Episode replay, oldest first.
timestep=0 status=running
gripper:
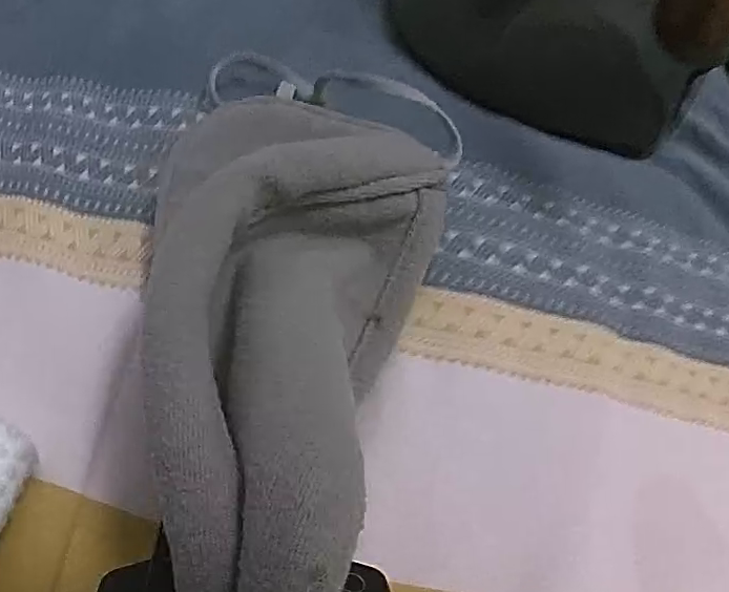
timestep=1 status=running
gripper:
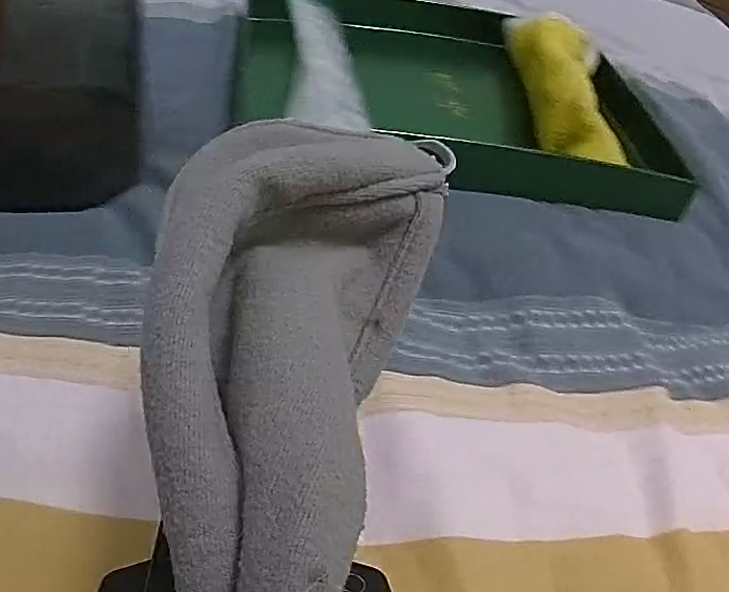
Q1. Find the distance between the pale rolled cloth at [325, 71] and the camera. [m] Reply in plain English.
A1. In camera coordinates, the pale rolled cloth at [325, 71] has a depth of 0.39 m.

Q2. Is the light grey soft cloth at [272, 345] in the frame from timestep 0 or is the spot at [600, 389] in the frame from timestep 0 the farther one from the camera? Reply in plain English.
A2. Depth comparison of the light grey soft cloth at [272, 345] in the frame from timestep 0 and the spot at [600, 389] in the frame from timestep 0: the farther is the spot at [600, 389] in the frame from timestep 0.

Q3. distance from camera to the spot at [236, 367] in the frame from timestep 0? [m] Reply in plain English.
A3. Seen from the camera, the spot at [236, 367] in the frame from timestep 0 lies at a depth of 0.10 m.

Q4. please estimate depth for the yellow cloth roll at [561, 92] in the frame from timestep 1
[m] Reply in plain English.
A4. The distance between the lens and the yellow cloth roll at [561, 92] in the frame from timestep 1 is 0.43 m.

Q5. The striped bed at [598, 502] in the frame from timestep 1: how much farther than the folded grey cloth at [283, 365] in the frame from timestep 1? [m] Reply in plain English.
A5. How much farther the striped bed at [598, 502] in the frame from timestep 1 is than the folded grey cloth at [283, 365] in the frame from timestep 1 from the camera: 0.16 m.

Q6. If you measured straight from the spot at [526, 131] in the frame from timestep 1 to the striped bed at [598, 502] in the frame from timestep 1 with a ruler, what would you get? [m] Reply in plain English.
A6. Straight-line distance, the spot at [526, 131] in the frame from timestep 1 to the striped bed at [598, 502] in the frame from timestep 1: 0.29 m.

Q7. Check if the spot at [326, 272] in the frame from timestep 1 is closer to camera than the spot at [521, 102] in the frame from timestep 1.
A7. yes

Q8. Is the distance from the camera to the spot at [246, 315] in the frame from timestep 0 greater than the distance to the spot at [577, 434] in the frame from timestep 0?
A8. no

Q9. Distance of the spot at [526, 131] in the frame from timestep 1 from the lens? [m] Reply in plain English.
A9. The spot at [526, 131] in the frame from timestep 1 has a depth from the camera of 0.46 m.

